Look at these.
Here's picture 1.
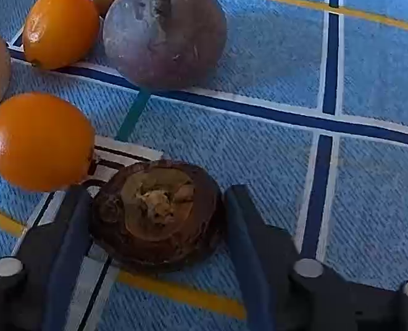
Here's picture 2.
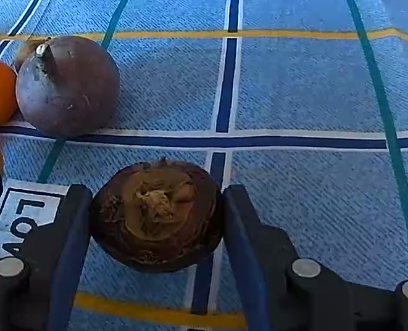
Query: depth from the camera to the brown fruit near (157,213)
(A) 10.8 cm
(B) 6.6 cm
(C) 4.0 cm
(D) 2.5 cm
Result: A
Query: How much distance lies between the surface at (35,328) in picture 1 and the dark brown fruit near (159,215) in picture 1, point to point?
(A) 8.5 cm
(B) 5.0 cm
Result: B
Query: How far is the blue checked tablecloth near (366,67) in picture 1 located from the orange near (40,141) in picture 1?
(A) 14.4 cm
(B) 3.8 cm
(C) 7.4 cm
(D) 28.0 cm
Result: A
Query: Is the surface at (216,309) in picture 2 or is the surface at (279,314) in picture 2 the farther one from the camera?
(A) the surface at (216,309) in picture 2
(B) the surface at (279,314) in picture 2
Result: A
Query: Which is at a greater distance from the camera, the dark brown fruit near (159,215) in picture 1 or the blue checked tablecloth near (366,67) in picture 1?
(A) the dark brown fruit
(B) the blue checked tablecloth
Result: B
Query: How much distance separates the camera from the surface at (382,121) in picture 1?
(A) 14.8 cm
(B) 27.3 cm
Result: A
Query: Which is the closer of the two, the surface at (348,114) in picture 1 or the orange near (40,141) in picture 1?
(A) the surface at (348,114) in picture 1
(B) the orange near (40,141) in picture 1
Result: B
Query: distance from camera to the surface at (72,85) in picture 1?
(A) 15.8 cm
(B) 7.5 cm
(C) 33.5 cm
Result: A
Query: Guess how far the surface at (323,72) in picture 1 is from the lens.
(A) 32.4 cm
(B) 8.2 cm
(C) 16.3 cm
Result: C
